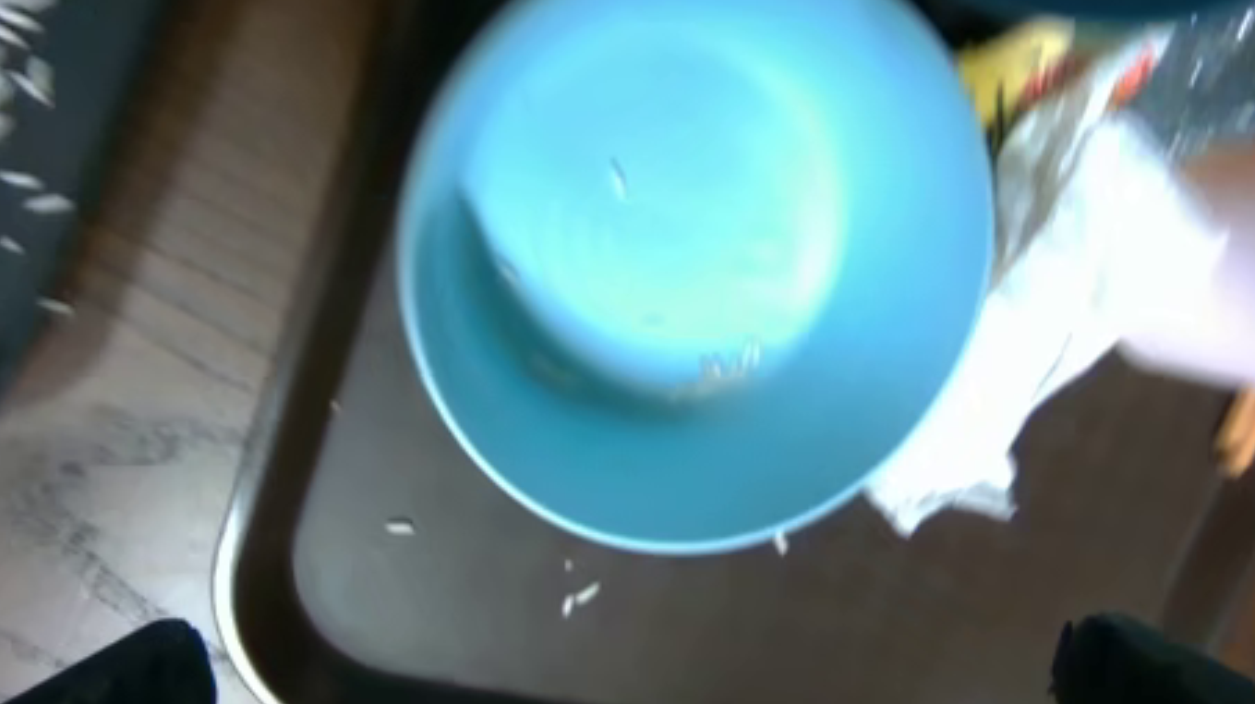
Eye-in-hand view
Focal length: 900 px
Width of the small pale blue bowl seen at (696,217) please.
Around 119 mm across.
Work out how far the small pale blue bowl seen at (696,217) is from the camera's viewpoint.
Approximately 215 mm.
